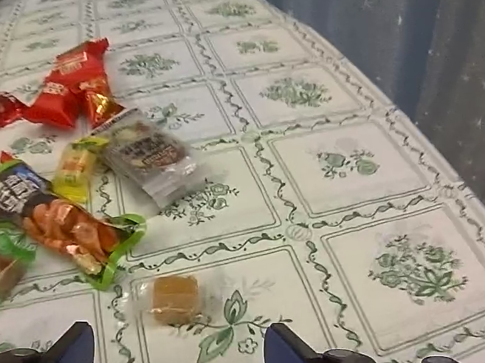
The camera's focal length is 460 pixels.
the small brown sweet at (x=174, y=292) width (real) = 0.022 m
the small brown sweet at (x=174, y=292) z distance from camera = 0.205 m
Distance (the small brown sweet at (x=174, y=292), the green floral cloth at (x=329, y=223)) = 0.093 m
